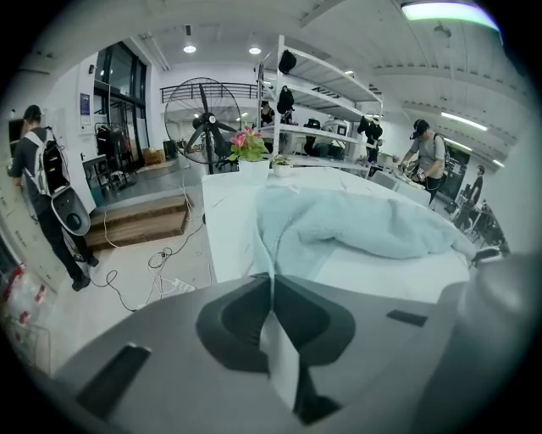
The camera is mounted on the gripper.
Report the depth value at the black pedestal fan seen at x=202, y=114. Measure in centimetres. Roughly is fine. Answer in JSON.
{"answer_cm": 86}

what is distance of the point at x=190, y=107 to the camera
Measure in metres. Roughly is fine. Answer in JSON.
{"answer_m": 0.78}

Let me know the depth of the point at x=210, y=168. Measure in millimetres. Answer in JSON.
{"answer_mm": 1206}

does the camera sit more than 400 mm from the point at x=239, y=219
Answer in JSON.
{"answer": false}

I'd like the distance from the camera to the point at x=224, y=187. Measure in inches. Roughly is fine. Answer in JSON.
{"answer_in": 13}

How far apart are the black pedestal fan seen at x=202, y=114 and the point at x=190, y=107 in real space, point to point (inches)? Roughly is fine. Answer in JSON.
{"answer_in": 5}

